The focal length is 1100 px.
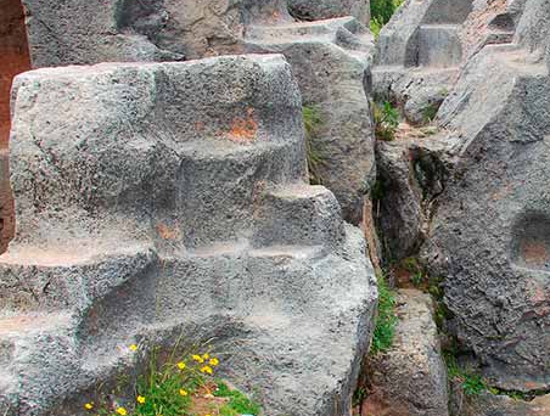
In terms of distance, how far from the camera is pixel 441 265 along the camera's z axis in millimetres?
7298

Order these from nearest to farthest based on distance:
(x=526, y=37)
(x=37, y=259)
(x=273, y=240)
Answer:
1. (x=37, y=259)
2. (x=273, y=240)
3. (x=526, y=37)

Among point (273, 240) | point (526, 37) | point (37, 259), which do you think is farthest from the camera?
point (526, 37)

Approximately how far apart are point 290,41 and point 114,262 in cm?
257

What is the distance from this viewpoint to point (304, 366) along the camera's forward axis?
4.60 meters

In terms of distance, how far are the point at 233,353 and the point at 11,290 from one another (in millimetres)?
976

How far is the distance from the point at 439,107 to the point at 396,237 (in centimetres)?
127

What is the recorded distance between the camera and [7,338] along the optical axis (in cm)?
390

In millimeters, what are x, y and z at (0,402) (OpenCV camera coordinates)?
(-904, 644, 3742)

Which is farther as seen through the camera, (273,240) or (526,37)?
(526,37)

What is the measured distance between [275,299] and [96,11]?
200 cm

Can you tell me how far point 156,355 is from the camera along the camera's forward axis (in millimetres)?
4420

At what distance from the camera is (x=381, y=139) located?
7458 mm

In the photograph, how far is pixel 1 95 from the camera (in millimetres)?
6647

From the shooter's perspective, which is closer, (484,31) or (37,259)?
(37,259)

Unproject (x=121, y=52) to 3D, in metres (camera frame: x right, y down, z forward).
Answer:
(-0.79, -0.81, 5.86)

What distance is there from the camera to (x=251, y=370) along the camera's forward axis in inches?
182

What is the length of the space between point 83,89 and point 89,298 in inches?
33.1

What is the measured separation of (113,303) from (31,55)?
2265mm

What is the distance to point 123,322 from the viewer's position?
4.32 meters

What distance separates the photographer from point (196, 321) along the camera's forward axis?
4613 mm

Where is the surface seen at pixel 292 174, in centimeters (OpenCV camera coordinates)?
(8, -16, 519)
